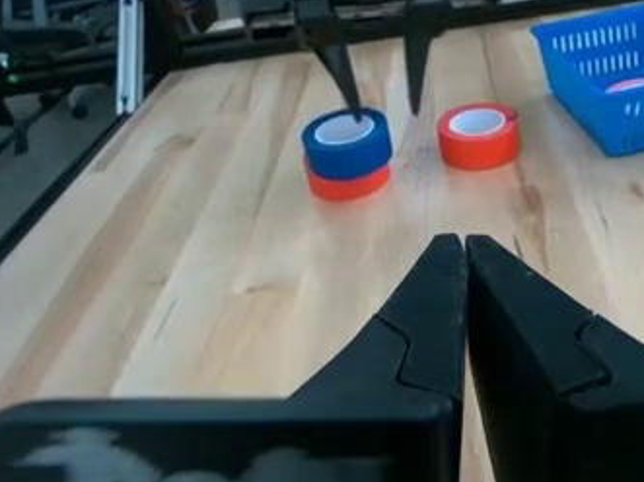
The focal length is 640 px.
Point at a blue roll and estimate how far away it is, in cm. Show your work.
Pixel: (347, 142)
Edge pixels: (306, 154), (389, 134)
Size in the image = √((389 - 306)² + (154 - 134)²) = 85 px
Actual size ≈ 5.9 cm
Distance from the camera = focal length · actual size / size in the image = 640 · 5.9 / 85 = 44.4 cm
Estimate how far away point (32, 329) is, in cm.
38.3
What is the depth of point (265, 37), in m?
0.764
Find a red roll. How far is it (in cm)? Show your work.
Pixel: (481, 135)
Edge pixels: (438, 137), (520, 137)
Size in the image = 520 - 438 = 82 px
Actual size ≈ 5.9 cm
Distance from the camera = focal length · actual size / size in the image = 640 · 5.9 / 82 = 46.0 cm
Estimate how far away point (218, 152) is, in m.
0.555
